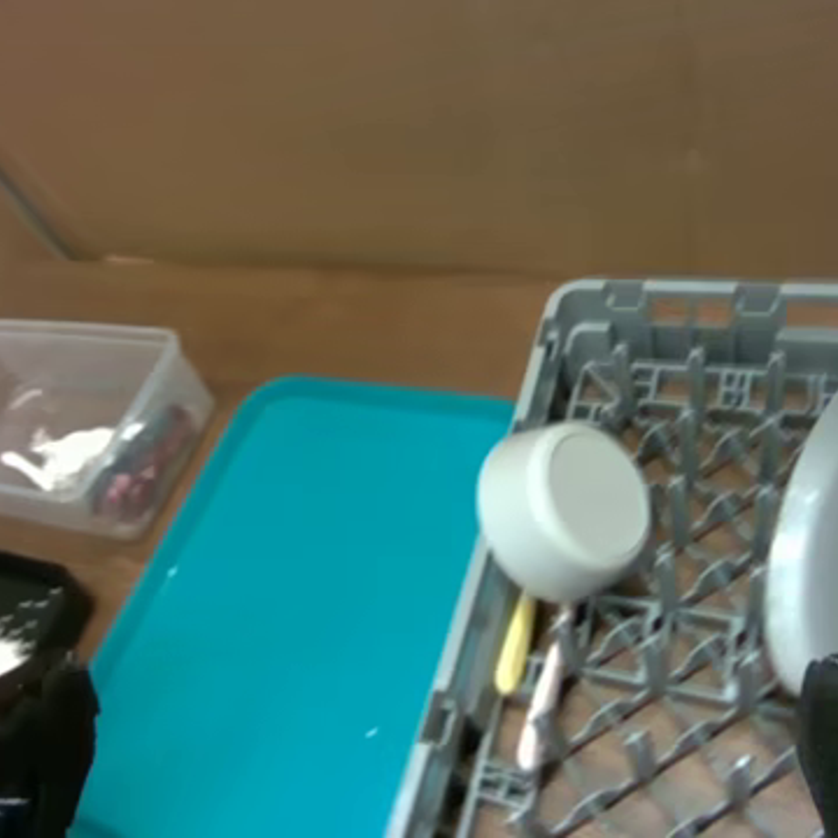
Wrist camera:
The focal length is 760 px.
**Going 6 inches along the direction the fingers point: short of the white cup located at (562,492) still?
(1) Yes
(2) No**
1

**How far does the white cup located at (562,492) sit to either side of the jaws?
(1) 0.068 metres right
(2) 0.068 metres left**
1

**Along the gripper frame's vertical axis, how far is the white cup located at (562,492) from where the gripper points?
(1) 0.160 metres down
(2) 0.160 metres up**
1

